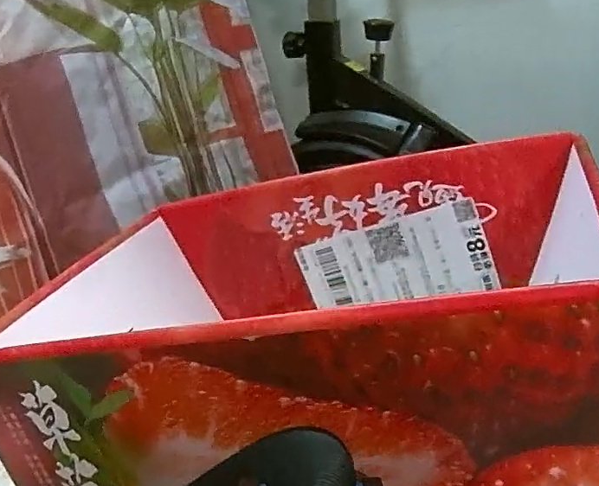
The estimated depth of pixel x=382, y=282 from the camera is 17.4 in.
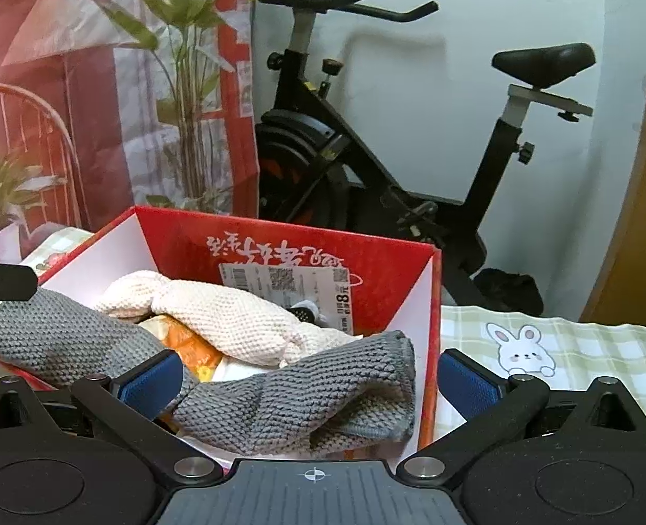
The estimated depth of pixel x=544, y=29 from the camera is 32.9 in.
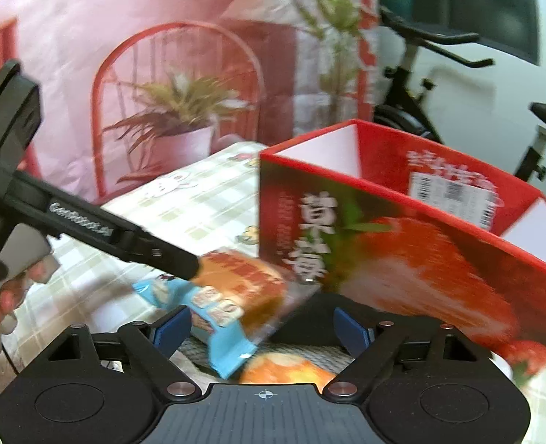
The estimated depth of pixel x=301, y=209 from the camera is 8.5 in.
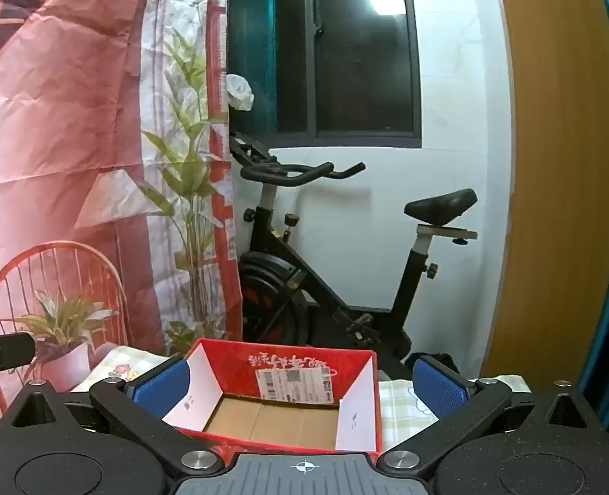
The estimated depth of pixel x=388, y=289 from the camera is 57.7 in.
